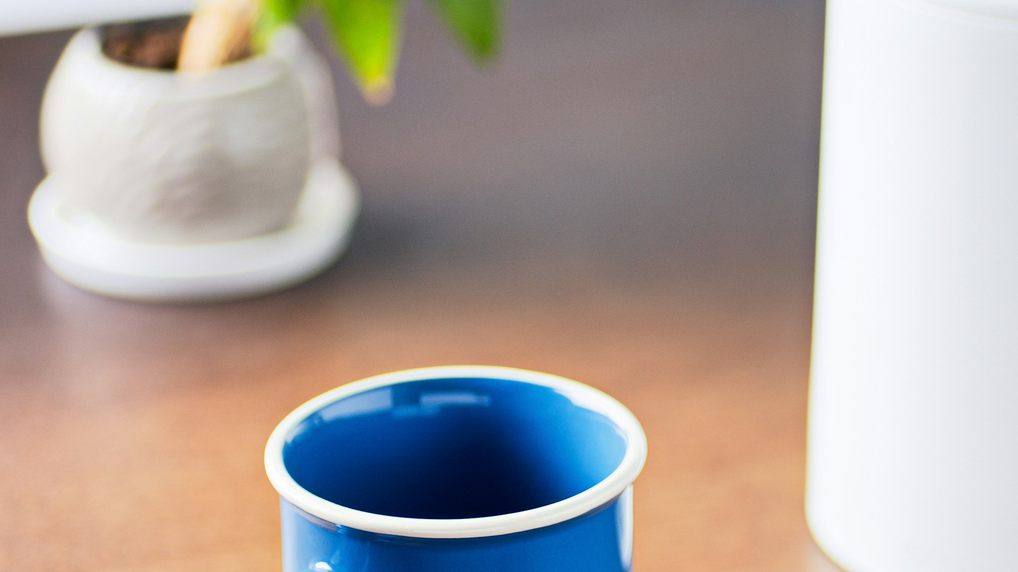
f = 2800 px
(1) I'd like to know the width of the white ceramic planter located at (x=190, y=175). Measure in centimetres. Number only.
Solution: 9.9
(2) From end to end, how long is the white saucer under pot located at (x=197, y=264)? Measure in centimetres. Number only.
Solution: 10.2
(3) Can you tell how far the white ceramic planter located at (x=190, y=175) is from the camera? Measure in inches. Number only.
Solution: 35.9
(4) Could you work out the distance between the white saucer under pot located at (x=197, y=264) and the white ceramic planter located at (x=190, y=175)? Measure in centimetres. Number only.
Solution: 3.2
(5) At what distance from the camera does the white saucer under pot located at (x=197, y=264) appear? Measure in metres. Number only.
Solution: 0.926
